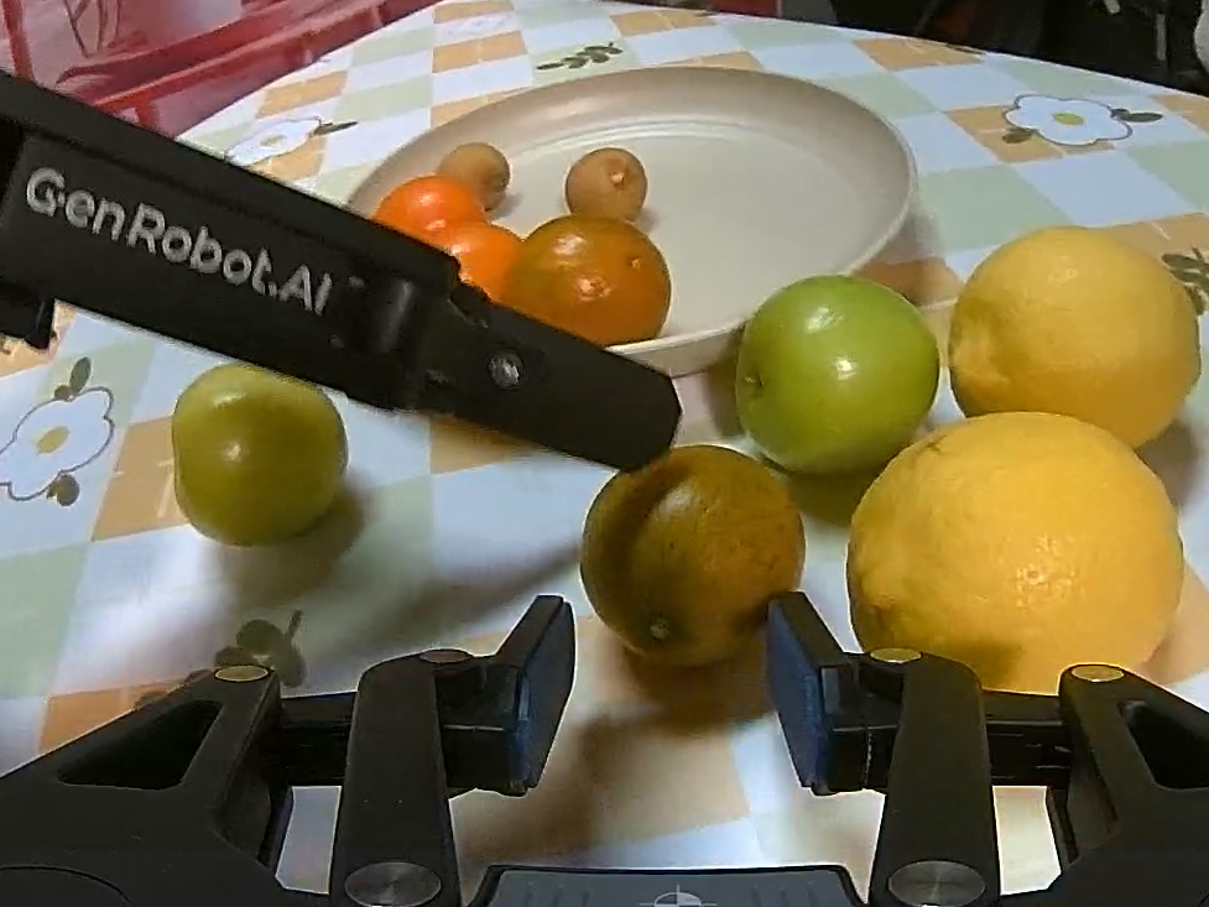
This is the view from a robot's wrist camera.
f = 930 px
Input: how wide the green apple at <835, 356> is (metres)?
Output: 0.047
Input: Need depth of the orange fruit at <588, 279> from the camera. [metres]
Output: 0.232
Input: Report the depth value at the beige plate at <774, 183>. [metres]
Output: 0.324
